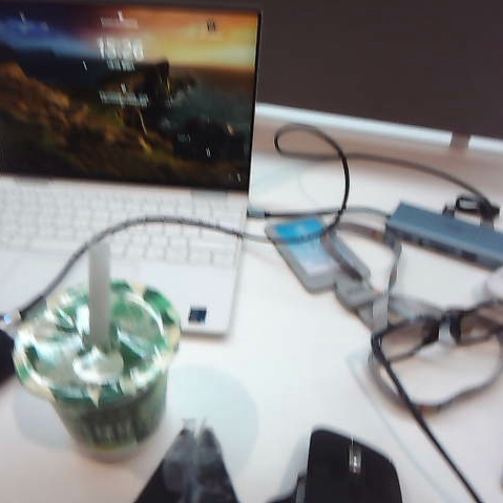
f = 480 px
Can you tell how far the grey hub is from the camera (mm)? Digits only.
475

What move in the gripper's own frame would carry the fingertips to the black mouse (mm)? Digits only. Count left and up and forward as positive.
-70, -165, 106

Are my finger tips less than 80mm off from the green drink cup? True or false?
false

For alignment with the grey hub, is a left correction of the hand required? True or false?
false

